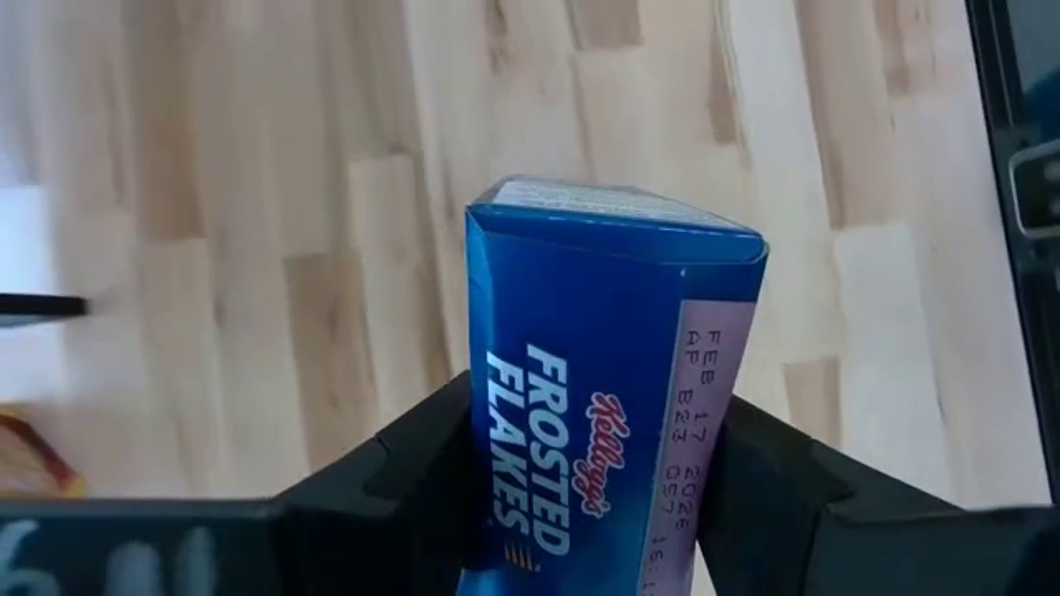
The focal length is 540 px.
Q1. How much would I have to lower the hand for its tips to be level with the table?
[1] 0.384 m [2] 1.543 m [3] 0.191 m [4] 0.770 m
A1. 3

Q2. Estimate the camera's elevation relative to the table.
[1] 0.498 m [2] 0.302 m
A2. 2

